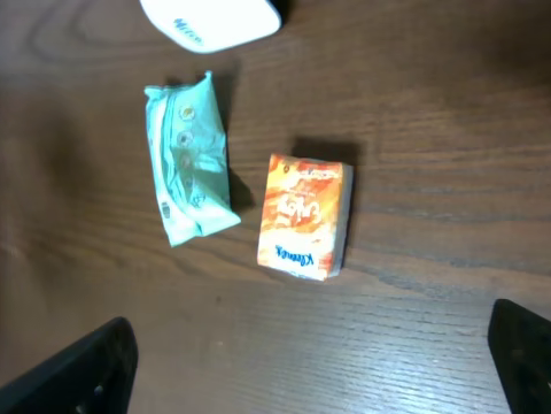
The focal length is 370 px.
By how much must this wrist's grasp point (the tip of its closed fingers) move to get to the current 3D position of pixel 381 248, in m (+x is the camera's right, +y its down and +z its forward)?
(0.062, -0.008, 0.140)

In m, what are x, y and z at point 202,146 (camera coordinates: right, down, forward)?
(-0.055, -0.046, 0.287)

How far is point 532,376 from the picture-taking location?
0.255ft

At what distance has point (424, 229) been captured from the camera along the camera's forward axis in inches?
8.71

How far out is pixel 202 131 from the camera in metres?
0.281

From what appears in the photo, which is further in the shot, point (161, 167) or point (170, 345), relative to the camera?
point (170, 345)

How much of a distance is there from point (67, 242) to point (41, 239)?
4.7 centimetres

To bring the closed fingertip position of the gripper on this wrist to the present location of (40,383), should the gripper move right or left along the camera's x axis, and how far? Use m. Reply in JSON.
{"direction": "left", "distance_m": 0.047}

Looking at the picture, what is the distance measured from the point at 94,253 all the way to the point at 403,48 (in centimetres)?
33.8

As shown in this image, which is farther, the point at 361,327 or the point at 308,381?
the point at 308,381

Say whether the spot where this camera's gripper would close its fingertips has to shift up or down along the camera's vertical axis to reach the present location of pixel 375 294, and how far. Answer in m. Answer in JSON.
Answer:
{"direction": "down", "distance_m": 0.022}

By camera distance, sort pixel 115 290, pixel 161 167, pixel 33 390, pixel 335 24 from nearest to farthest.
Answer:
pixel 33 390
pixel 335 24
pixel 161 167
pixel 115 290

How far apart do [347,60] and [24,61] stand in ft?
1.328

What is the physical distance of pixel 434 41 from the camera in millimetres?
217

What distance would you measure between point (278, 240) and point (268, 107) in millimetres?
103

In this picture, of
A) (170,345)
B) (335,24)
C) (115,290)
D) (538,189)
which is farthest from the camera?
(115,290)

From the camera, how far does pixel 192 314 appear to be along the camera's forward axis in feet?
1.047

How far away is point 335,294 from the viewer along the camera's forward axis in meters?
0.251

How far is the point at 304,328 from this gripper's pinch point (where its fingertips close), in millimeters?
177

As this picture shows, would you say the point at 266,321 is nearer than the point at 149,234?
Yes

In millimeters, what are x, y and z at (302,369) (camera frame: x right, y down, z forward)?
(20, 116, 265)

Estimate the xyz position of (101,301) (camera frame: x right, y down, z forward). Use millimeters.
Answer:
(-172, 94, 381)

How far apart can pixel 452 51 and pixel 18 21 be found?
0.493m

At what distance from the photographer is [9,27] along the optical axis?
1.540ft

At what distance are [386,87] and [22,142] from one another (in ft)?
1.403

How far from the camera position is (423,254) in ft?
0.727

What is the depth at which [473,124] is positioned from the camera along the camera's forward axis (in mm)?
206
